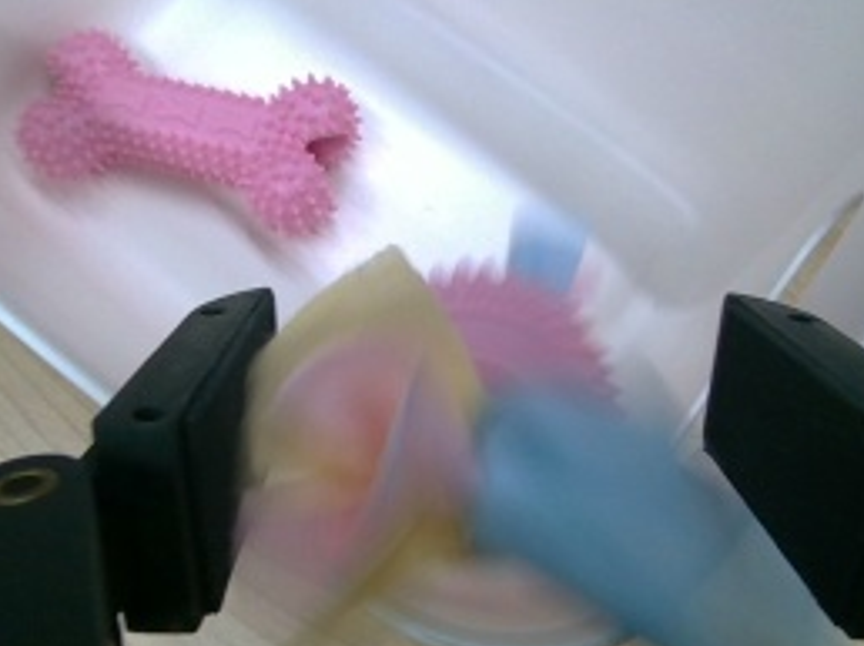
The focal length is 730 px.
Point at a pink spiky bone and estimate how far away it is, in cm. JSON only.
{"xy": [185, 132], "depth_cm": 24.9}
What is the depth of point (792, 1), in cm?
18.7
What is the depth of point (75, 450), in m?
0.253
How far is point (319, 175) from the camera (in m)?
0.245
